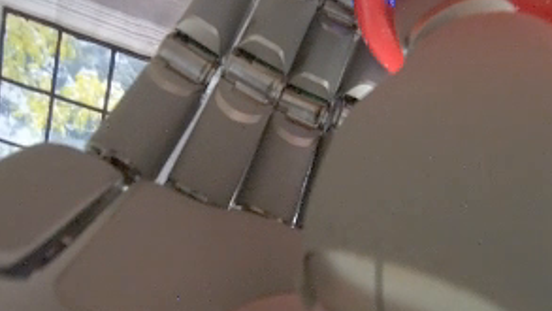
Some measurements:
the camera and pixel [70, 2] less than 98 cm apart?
yes
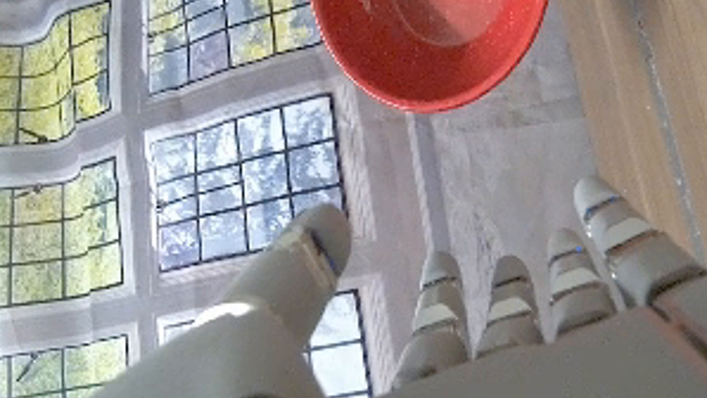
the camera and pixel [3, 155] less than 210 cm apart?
yes
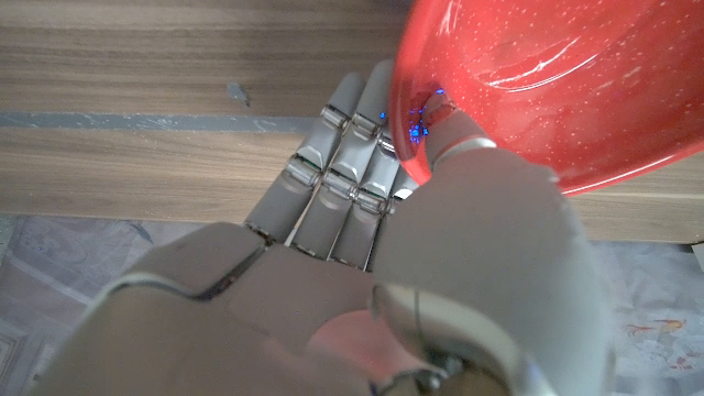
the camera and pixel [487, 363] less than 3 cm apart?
no
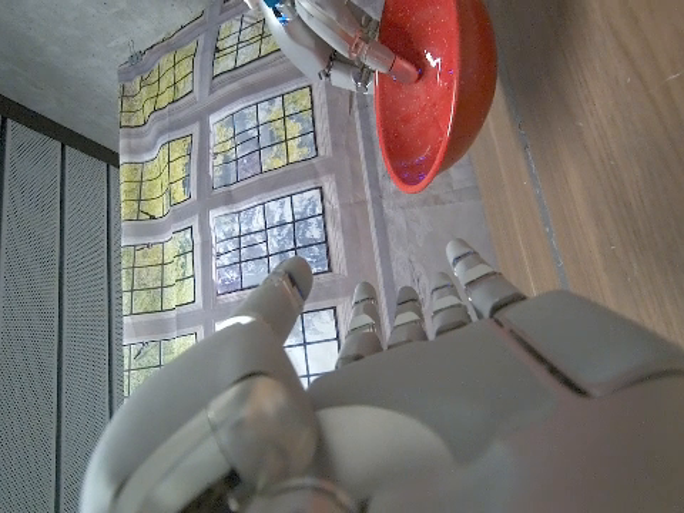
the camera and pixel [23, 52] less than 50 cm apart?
no
